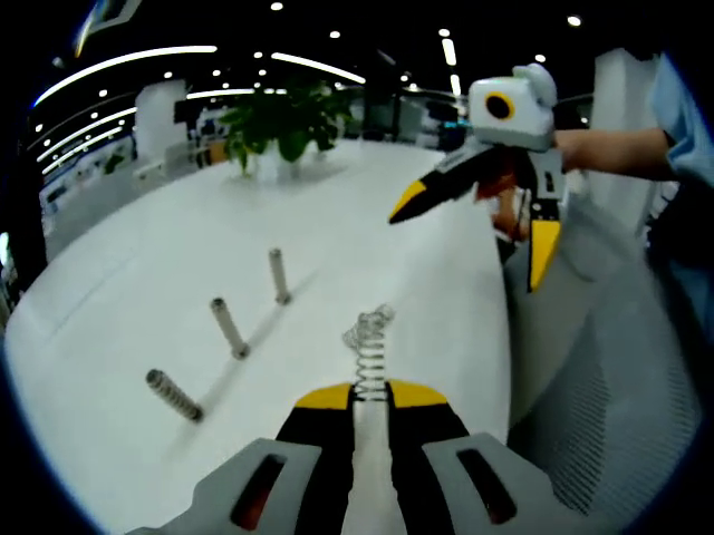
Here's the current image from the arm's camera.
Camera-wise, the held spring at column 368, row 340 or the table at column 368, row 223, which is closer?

The held spring is closer.

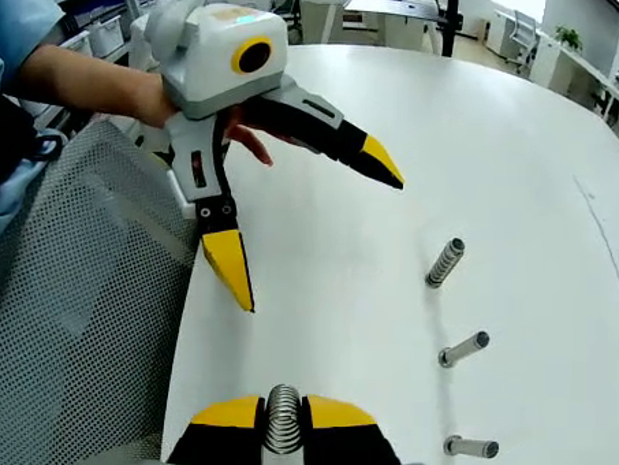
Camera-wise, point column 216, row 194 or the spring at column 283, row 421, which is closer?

The spring at column 283, row 421 is closer.

